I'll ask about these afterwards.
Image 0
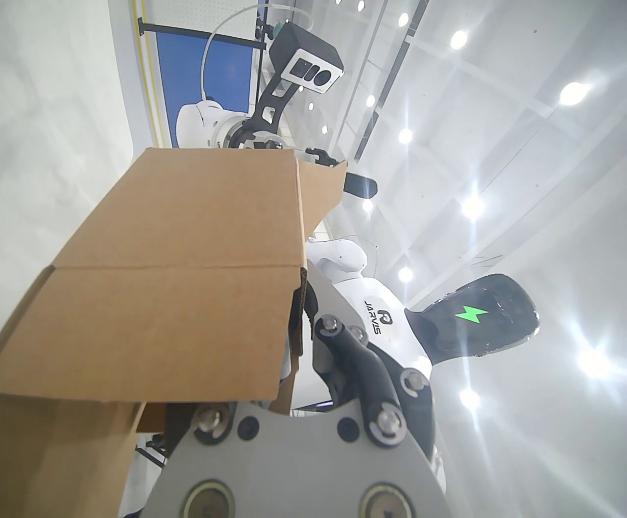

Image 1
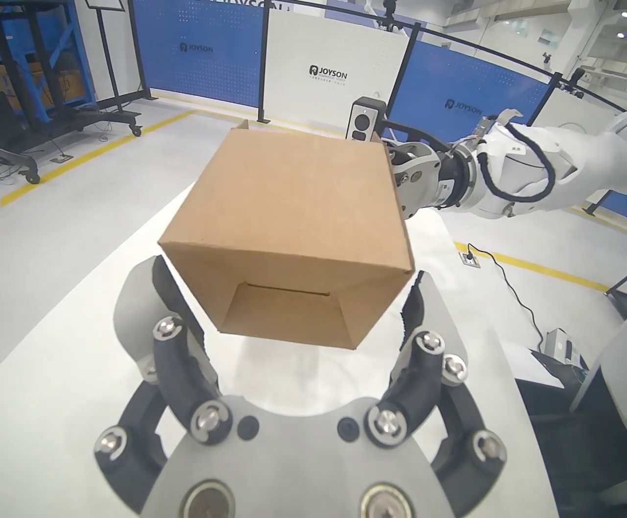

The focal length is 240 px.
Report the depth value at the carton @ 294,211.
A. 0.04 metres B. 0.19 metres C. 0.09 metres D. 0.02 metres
C

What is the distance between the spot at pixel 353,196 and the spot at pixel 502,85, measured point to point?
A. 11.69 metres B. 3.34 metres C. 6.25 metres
B

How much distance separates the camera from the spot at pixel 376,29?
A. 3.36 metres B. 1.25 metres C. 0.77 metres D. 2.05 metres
D

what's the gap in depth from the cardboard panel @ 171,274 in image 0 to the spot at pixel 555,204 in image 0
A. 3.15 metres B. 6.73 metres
A

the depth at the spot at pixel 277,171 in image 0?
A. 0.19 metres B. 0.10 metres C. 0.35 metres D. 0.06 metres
B

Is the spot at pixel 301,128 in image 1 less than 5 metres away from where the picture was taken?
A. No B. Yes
B

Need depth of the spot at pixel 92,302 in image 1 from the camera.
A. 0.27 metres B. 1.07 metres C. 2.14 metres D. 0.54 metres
A

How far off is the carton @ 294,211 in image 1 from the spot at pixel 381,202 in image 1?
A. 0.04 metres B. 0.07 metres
A

